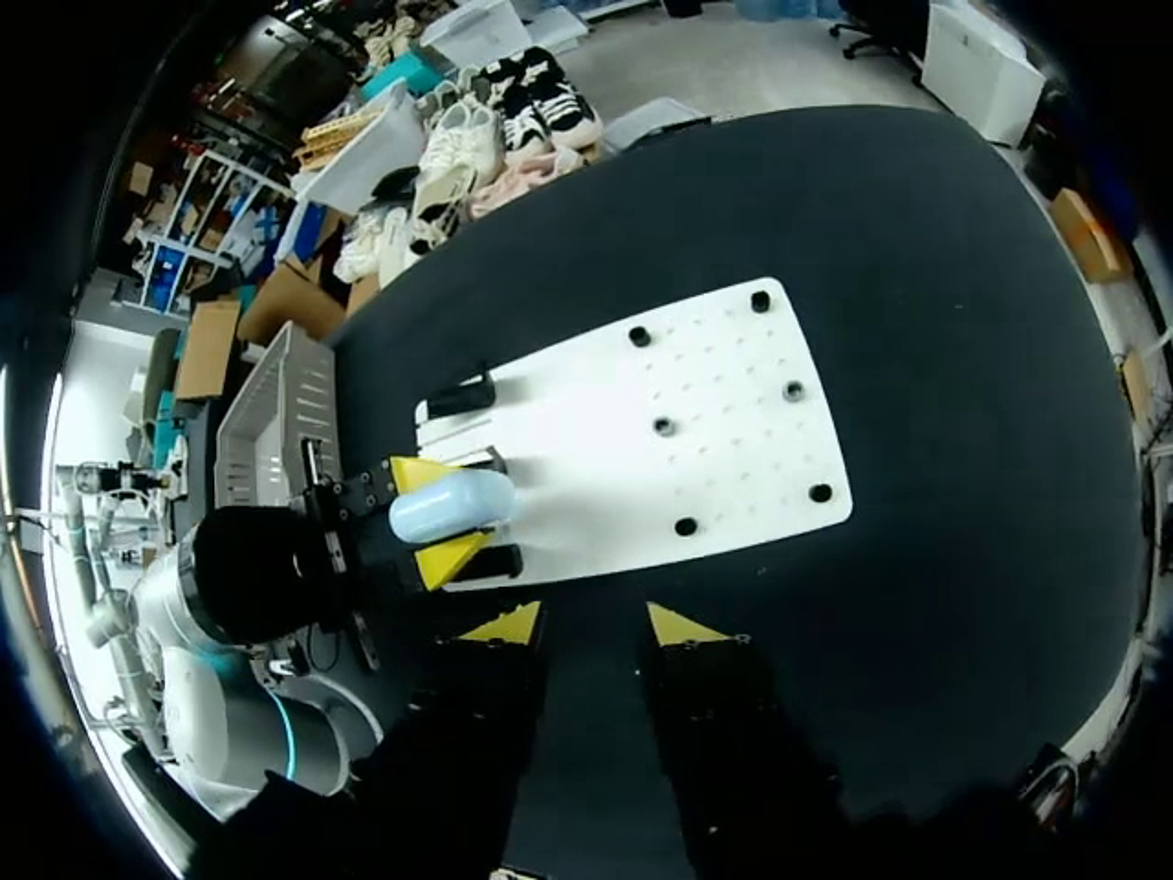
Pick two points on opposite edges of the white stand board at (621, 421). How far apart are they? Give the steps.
Physical size ≈ 15.8 cm
Opposite edges: (598, 329), (657, 565)
Size in pixels = sqrt((657 - 598)^2 + (565 - 329)^2) = 243 px
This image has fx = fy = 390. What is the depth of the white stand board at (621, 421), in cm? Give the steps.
Depth = focal length * physical size / size in pixels = 390 * 15.8 / 243 = 25.4 cm
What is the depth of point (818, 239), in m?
0.207
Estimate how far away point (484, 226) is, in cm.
31.6
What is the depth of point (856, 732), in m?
0.170
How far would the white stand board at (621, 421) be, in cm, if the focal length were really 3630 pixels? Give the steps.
Depth = focal length * physical size / size in pixels = 3630 * 15.8 / 243 = 236.0 cm
